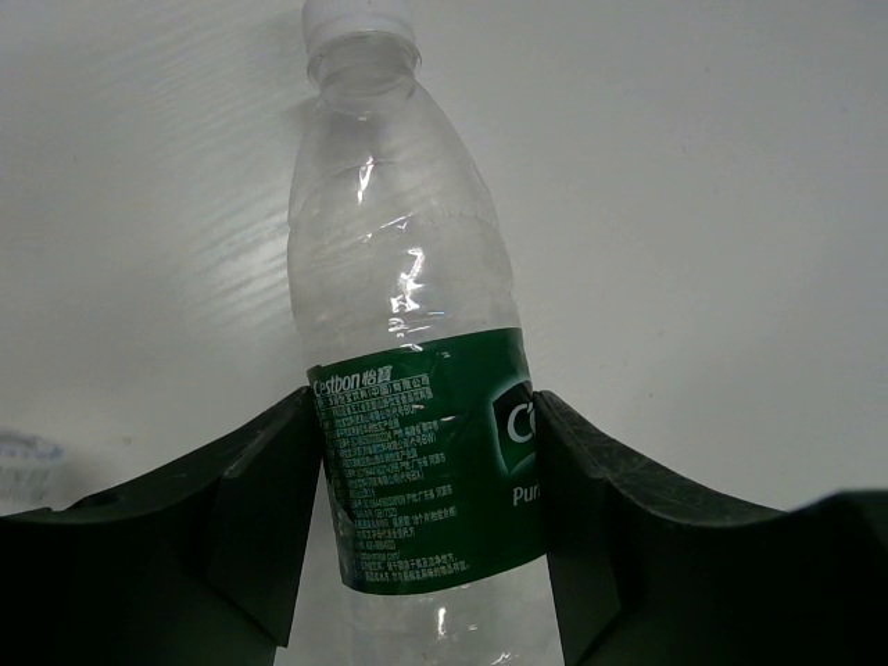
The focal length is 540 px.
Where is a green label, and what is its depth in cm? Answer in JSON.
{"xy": [430, 426], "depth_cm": 11.9}
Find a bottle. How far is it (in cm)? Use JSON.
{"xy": [405, 311], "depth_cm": 13.8}
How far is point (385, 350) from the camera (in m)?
0.128
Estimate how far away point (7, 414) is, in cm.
16.1
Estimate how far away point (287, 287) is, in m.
0.183
